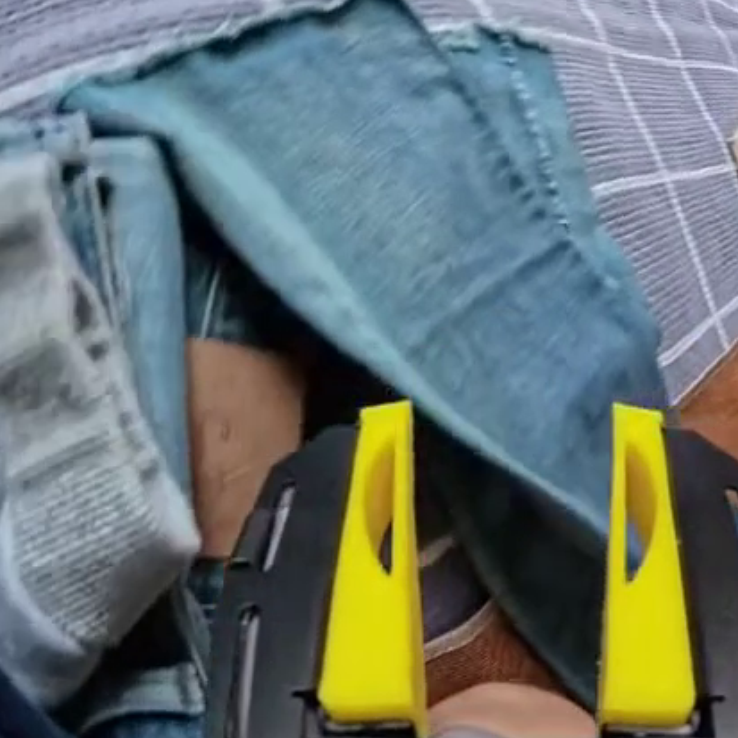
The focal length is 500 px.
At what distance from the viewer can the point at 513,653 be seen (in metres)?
0.30

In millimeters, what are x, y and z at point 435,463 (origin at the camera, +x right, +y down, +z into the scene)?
(38, 56, 294)

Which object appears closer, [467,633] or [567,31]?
[467,633]

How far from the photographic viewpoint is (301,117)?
32.1 centimetres

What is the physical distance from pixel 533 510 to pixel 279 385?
17.5 centimetres

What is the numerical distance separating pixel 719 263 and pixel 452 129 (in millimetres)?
411

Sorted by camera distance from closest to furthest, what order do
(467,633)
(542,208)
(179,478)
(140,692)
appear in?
(140,692) < (179,478) < (467,633) < (542,208)

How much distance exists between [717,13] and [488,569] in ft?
3.48

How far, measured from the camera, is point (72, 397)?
0.366 ft

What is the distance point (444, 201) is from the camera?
354 mm

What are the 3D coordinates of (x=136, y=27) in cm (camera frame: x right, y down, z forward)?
(-16.5, -21.7, 27.7)

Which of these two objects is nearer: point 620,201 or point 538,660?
point 538,660

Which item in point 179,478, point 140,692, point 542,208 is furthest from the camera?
point 542,208

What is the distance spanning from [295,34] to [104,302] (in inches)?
10.02

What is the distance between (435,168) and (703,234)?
15.49 inches

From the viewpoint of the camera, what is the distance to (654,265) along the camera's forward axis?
452 millimetres

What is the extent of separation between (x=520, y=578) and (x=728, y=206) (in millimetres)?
599

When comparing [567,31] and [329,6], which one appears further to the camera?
[567,31]

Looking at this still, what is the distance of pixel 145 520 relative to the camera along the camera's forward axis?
114mm

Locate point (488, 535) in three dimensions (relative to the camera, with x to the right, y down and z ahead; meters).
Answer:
(0.072, 0.105, 0.300)

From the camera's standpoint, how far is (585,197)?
0.42 metres

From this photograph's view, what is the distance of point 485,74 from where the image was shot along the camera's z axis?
38.6 centimetres

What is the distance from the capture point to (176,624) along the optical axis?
0.14 metres
